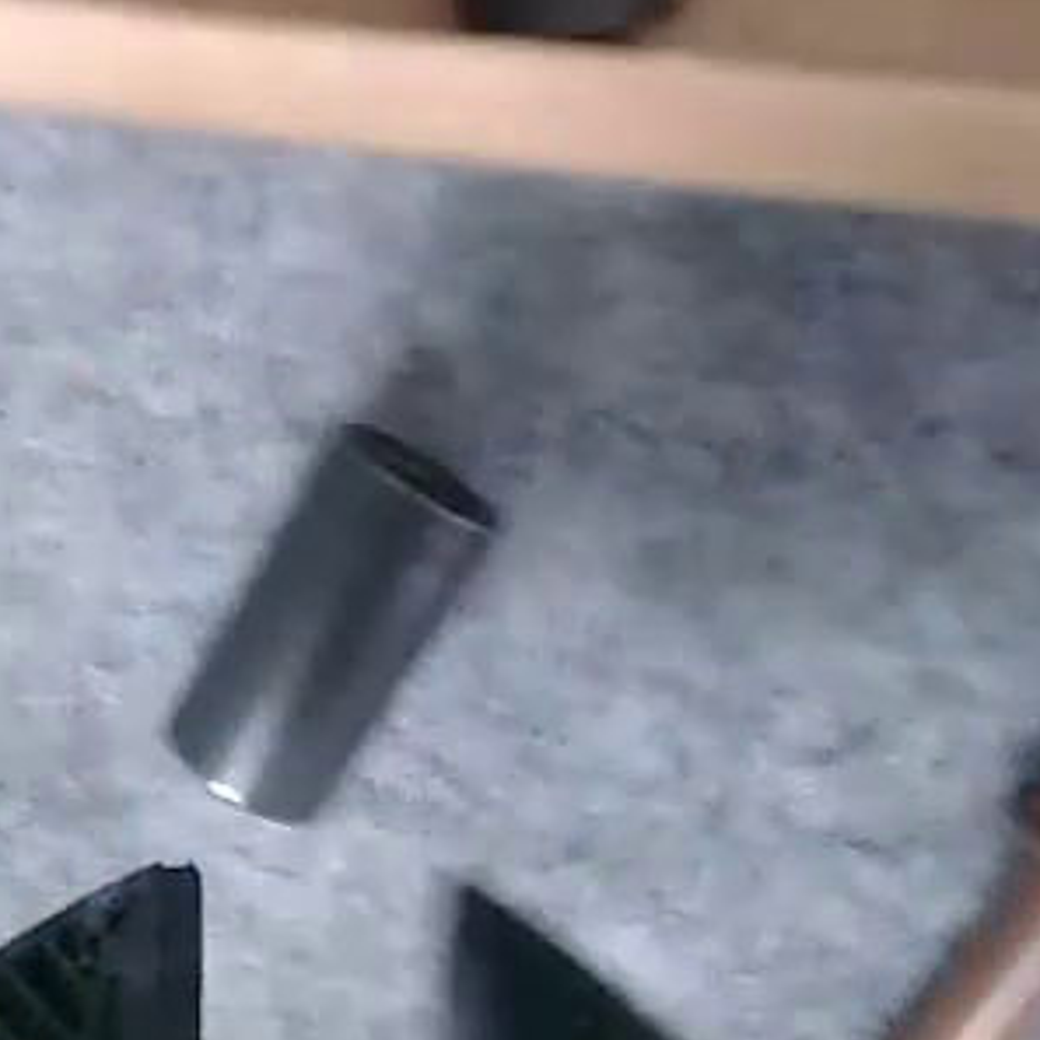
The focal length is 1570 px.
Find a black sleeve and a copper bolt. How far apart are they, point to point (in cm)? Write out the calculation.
Black sleeve: pixel (327, 628), depth ≈ 14.0 cm
Copper bolt: pixel (992, 992), depth ≈ 15.3 cm
Offset across the image ≈ 7.3 cm
Depth offset = 15.3 - 14.0 = 1.3 cm
Straight-line distance = √(offset across the image² + depth offset²) = √(7.3² + 1.3²) = 7.4 cm
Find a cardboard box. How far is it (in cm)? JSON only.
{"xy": [225, 89], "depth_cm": 7.6}
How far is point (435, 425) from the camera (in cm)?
14.9
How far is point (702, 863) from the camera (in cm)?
16.1
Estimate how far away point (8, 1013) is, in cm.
11.4
